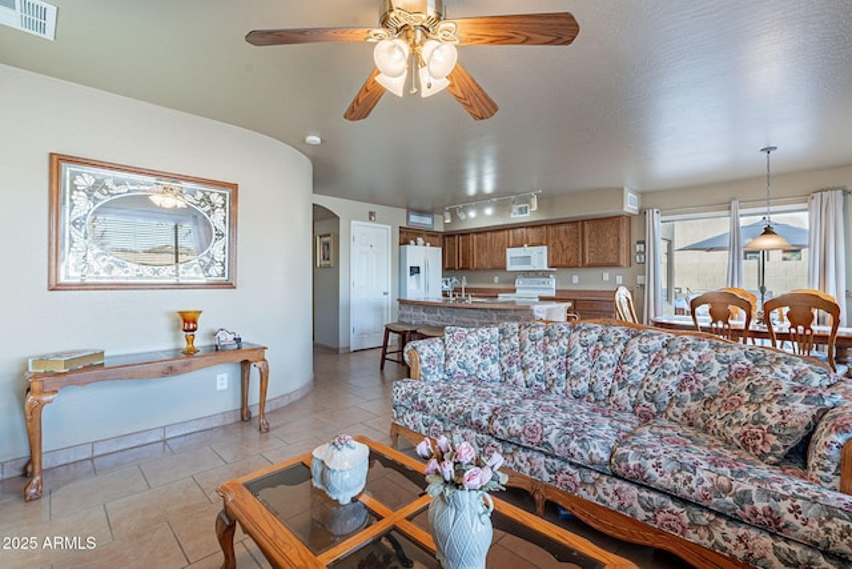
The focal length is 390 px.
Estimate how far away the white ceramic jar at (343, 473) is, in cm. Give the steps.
Opposite edges: (340, 435), (340, 504)
Actual size ~ 26.5 cm
Size in the image = 504 - 435 = 69 px
Distance from the camera = focal length * actual size / size in the image = 390 * 26.5 / 69 = 149.8 cm
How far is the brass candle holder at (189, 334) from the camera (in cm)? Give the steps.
Opposite edges: (189, 309), (189, 354)
Actual size ~ 32.8 cm
Size in the image = 354 - 309 = 45 px
Distance from the camera = focal length * actual size / size in the image = 390 * 32.8 / 45 = 284.3 cm
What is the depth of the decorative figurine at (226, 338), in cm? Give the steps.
Opposite edges: (214, 339), (241, 339)
Actual size ~ 21.2 cm
Size in the image = 241 - 214 = 27 px
Distance from the camera = focal length * actual size / size in the image = 390 * 21.2 / 27 = 306.2 cm
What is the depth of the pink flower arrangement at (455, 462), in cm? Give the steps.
Opposite edges: (417, 455), (502, 455)
Actual size ~ 23.5 cm
Size in the image = 502 - 417 = 85 px
Distance from the camera = focal length * actual size / size in the image = 390 * 23.5 / 85 = 107.8 cm
